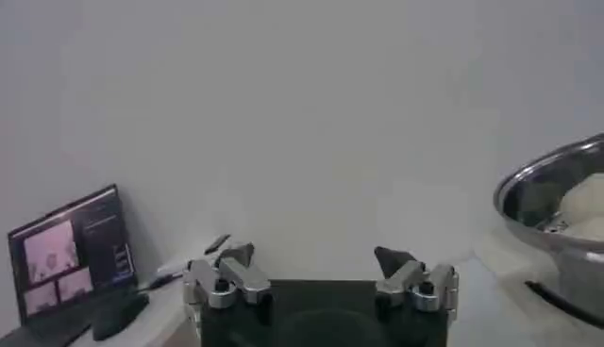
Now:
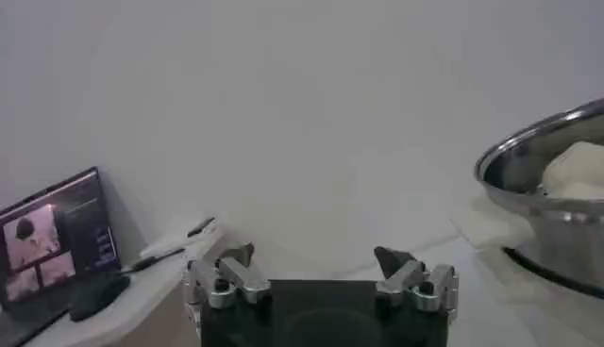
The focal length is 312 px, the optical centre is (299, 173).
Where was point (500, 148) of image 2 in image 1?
[517, 177]
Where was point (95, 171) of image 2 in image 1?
[114, 188]
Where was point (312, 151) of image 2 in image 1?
[327, 171]
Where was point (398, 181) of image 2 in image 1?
[412, 202]
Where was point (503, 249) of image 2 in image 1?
[523, 280]
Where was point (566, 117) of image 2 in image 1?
[582, 146]
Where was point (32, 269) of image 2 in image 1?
[51, 284]
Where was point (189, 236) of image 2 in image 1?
[205, 253]
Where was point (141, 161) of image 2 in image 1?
[158, 179]
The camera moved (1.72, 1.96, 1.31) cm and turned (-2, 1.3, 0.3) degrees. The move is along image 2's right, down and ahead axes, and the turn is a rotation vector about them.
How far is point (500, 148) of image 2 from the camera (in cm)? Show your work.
Match in image 1: (517, 177)
Lens distortion: small
Without the rotation = (517, 177) rotated by (2, -1.3, -0.3) degrees = (507, 165)
Disparity in y = 165 - 148 = 17 px
Pixels from centre = 165 - 173 = -8 px
Depth = (focal length * move down - pixels from centre * move ahead) / disparity = (312 * 1.96 - (-8) * 1.31) / 17 = (611.52 - (-10.48)) / 17 = 622 / 17 = 36.6 cm
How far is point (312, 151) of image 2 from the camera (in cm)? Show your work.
Match in image 1: (327, 171)
Lens distortion: small
Without the rotation = (327, 171) rotated by (2, -1.3, -0.3) degrees = (320, 160)
Disparity in y = 160 - 151 = 9 px, too small to triangulate
Depth ≈ 66.5 cm
